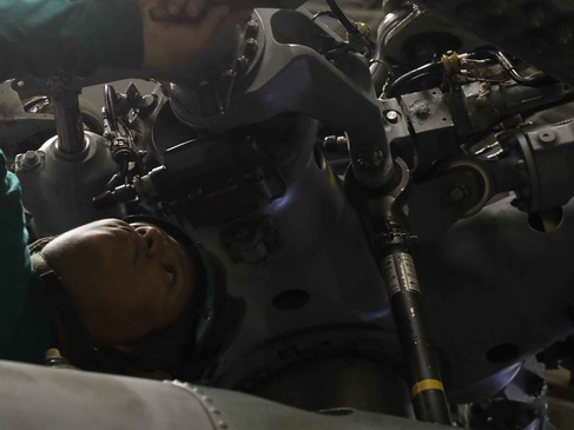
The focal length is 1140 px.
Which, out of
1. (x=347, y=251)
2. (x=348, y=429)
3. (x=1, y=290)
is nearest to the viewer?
(x=348, y=429)

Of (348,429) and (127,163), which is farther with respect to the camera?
(127,163)

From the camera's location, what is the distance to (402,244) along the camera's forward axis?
5.78ft

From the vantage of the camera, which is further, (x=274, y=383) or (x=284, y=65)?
(x=274, y=383)

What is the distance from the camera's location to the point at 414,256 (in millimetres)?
1959

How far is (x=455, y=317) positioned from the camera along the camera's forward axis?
1.97m

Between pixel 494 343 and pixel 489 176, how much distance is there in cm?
30

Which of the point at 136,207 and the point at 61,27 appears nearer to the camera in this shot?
the point at 61,27

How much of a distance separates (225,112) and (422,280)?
1.69 ft

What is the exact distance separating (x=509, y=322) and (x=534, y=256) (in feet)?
0.39

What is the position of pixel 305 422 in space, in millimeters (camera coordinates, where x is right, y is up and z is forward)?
(21, -235, 1307)

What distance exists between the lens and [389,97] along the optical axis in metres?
2.06

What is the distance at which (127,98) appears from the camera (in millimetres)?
1957

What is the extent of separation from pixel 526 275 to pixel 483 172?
0.21 meters

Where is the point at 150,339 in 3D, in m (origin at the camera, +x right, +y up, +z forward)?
(-0.23, -0.21, 1.93)

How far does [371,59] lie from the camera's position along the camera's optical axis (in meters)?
2.15

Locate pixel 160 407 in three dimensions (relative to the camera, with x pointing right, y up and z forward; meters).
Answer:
(-0.13, -0.19, 1.14)

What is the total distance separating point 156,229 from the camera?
192 centimetres

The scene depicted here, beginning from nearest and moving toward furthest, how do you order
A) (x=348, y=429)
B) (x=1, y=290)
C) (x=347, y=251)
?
(x=348, y=429) < (x=1, y=290) < (x=347, y=251)

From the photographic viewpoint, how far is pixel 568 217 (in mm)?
1982

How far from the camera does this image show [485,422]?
94.3 inches

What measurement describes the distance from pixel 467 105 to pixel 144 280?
62 centimetres

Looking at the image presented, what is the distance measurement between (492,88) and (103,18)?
0.80 meters
